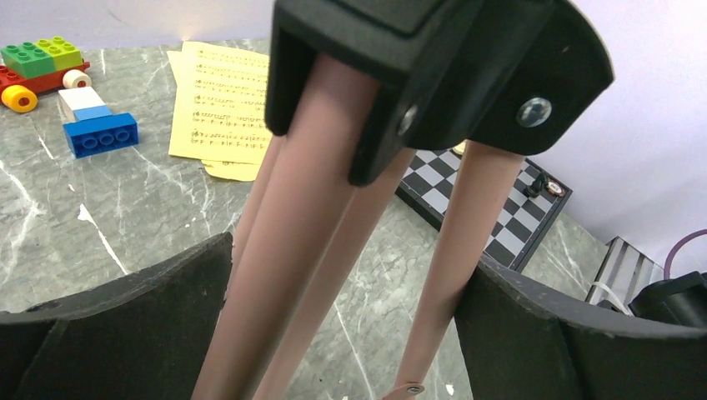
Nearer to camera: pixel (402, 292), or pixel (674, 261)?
pixel (402, 292)
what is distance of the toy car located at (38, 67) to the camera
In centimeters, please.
39.7
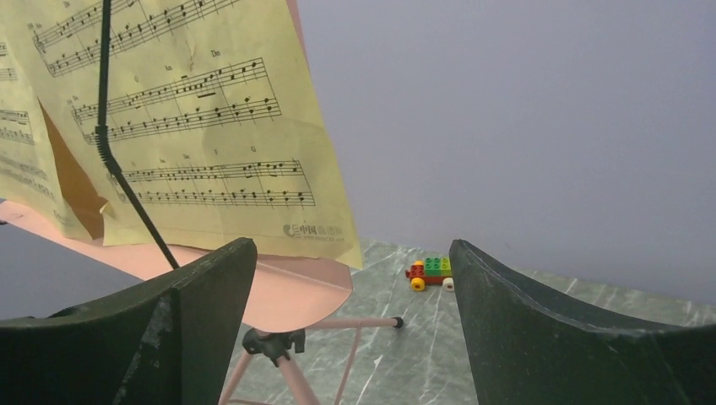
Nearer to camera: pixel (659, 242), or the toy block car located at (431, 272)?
pixel (659, 242)
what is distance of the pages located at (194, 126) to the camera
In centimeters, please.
17.1
